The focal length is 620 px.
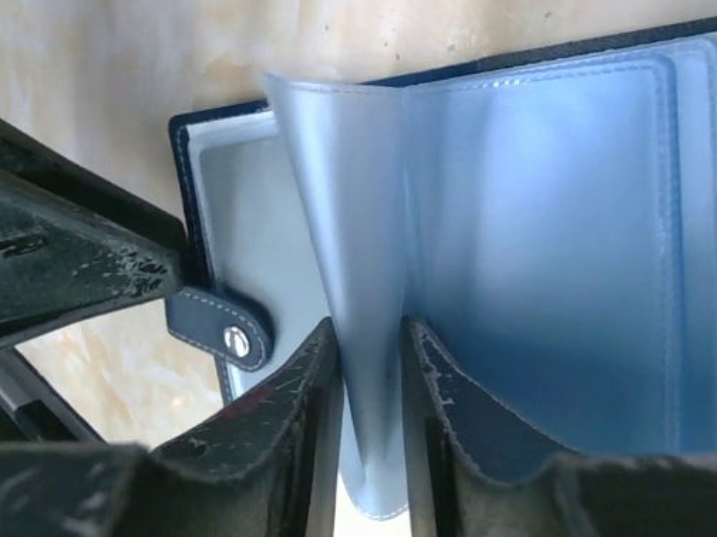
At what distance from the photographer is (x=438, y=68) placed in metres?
0.134

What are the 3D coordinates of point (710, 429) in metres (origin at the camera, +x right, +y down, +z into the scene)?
(0.063, 0.029, 0.108)

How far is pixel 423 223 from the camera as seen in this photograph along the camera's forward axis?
0.136 metres

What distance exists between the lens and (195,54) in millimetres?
184

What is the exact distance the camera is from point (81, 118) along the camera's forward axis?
0.233 metres

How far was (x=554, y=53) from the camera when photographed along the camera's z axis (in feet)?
0.382

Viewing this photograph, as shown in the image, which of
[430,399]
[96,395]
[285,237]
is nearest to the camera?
[430,399]

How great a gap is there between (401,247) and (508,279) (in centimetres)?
2.5

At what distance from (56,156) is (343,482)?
0.121m

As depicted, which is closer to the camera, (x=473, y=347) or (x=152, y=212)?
(x=473, y=347)

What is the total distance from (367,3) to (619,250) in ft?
0.265

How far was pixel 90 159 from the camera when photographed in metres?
0.236

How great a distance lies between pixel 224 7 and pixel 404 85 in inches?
2.59

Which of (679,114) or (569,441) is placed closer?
(679,114)

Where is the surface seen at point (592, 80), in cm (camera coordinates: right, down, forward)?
(4.2, -3.4, 10.8)

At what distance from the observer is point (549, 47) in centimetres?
11.7

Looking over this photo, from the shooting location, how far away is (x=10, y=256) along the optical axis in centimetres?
16.0

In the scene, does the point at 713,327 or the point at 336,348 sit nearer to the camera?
the point at 713,327

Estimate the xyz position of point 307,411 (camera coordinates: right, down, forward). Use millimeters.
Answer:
(-7, 21, 91)

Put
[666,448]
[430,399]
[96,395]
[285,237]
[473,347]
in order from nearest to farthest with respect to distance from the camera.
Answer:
[430,399] → [666,448] → [473,347] → [285,237] → [96,395]

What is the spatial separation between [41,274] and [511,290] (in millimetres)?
120

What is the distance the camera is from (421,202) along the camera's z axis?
0.135 m

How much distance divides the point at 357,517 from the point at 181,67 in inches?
5.78
